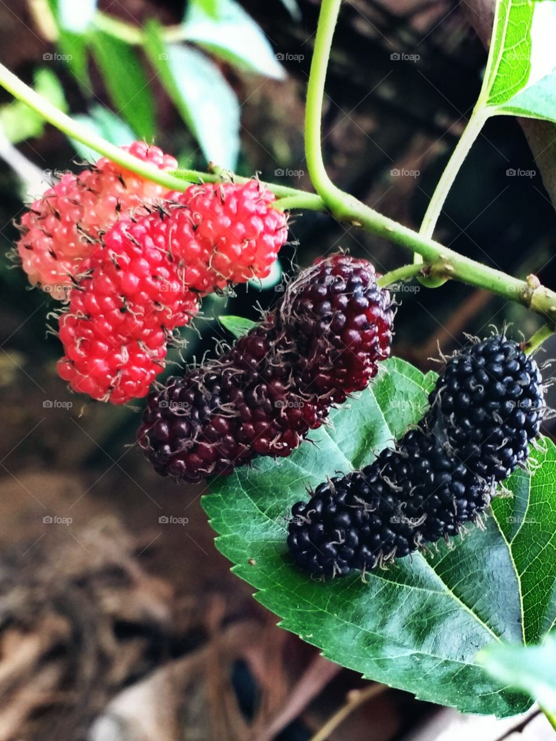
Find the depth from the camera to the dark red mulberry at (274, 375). around 3.9 inches
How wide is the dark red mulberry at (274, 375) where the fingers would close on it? around 0.5 inches
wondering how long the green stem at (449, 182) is around 0.8 inches
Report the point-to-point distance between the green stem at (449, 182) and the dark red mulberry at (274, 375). around 1.2 inches
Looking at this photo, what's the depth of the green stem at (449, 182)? around 4.1 inches
